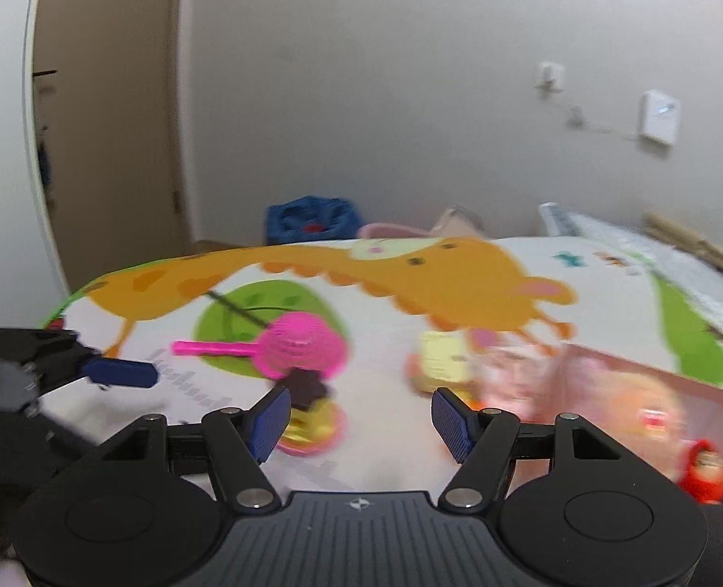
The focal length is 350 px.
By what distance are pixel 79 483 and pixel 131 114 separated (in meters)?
1.528

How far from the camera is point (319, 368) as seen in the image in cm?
27.9

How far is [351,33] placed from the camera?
0.978 metres

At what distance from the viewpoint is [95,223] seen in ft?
3.425

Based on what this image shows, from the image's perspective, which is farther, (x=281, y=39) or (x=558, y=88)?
(x=281, y=39)

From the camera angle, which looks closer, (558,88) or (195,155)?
(558,88)

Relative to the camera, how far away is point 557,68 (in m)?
0.805

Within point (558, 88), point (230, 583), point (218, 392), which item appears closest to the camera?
point (230, 583)

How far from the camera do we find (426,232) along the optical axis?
118.9 centimetres

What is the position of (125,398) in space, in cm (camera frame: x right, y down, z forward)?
(-20.0, 8.6, 24.1)

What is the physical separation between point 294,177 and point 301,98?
0.324 meters

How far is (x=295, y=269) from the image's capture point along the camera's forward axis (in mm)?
400

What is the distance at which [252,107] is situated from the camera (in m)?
1.239

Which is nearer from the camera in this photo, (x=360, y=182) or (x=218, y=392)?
(x=218, y=392)

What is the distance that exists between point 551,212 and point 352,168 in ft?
2.316

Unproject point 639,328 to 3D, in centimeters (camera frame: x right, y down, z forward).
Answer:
(33.5, 3.8, 32.8)

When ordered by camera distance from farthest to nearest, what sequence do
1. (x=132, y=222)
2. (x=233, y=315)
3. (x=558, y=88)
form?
1. (x=132, y=222)
2. (x=558, y=88)
3. (x=233, y=315)

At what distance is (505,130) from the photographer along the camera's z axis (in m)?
0.980

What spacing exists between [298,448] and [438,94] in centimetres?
113.0

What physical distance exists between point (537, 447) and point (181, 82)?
5.713ft

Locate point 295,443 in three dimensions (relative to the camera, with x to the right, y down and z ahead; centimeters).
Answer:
(-4.2, 9.5, 20.8)

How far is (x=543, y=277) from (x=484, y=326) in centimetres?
12.3

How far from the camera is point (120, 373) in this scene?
0.606 ft
